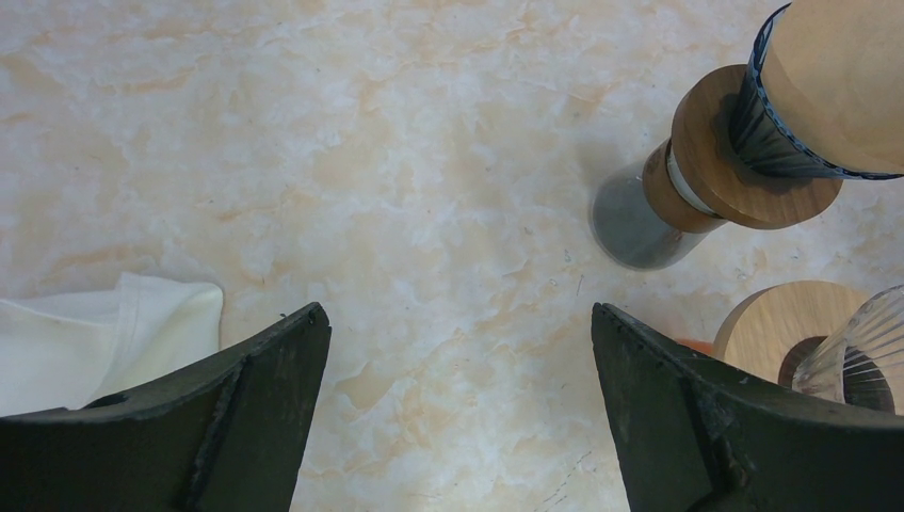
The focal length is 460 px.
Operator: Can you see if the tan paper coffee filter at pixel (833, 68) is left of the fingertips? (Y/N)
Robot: N.
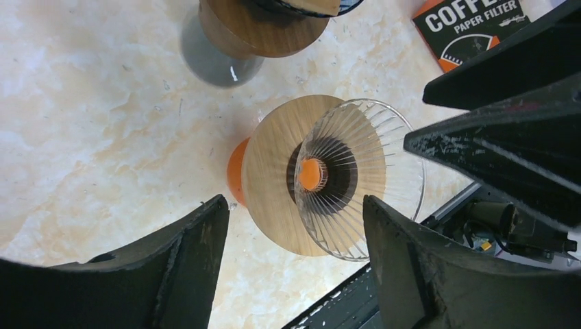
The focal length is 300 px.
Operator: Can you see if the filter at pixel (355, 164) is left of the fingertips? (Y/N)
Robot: N.
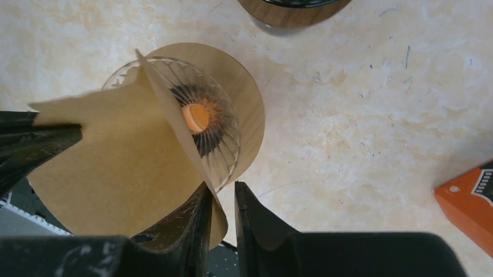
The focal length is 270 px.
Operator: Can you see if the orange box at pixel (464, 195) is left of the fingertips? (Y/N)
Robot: N.
